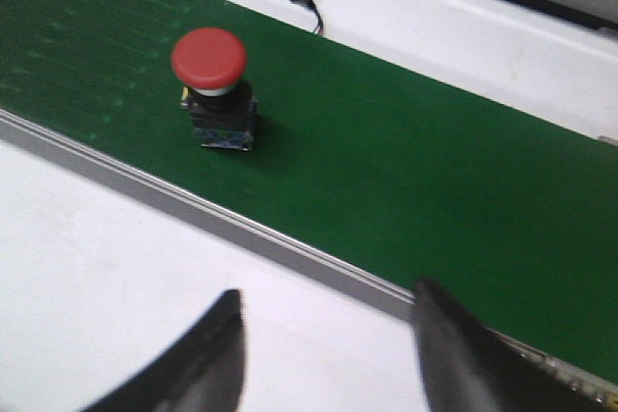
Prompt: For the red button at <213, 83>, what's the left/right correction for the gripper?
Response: 5.7 centimetres to the left

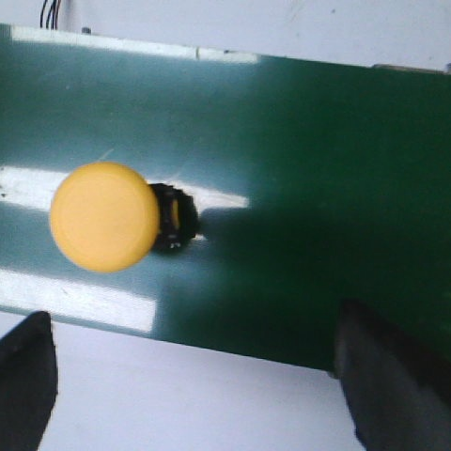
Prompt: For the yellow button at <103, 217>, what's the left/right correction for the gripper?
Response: 2.9 centimetres to the left

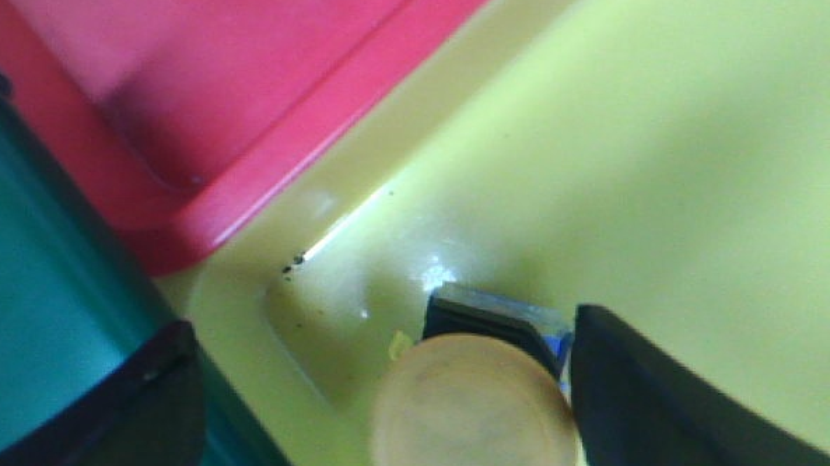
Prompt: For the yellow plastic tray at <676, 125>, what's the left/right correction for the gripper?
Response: 7.9 centimetres to the right

